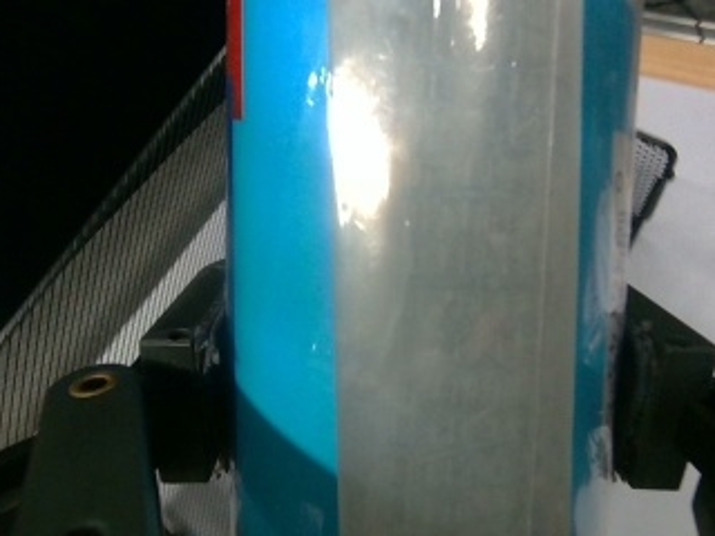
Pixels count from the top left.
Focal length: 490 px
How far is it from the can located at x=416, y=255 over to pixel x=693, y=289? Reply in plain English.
It comes to 27.0 centimeters.
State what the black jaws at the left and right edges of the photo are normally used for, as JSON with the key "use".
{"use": "gripping and holding objects"}
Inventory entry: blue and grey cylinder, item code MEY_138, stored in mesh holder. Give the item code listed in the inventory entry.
MEY_138
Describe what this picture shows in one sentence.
A shiny cylindrical object with blue sides and a greyish strip down the middle is held between black gripper fingers, with metal mesh and a white surface behind it.
